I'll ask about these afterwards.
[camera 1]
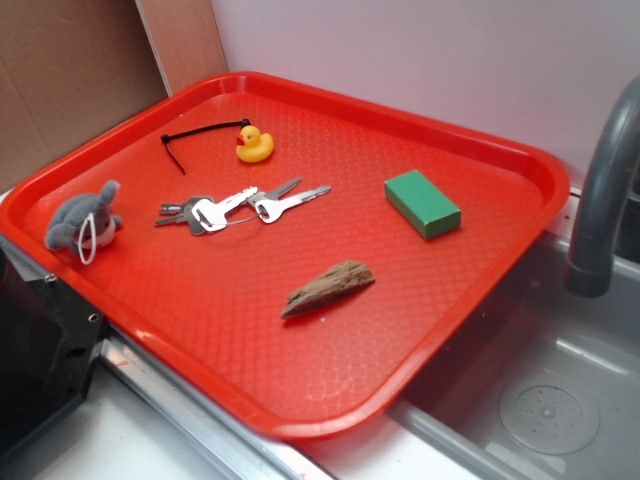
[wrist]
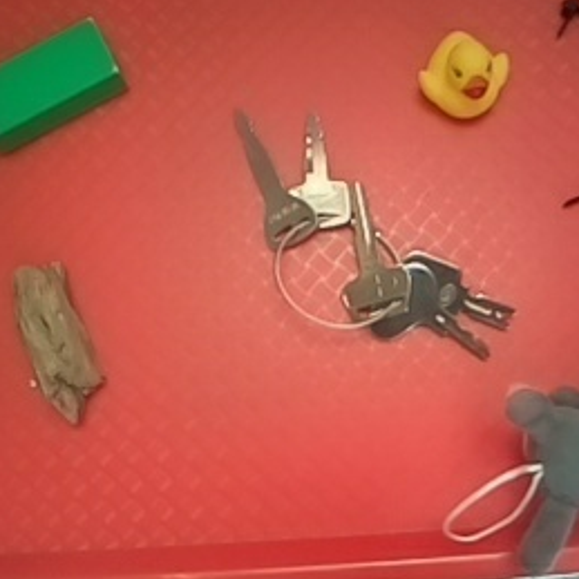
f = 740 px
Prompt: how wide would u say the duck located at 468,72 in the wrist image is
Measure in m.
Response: Approximately 0.031 m.

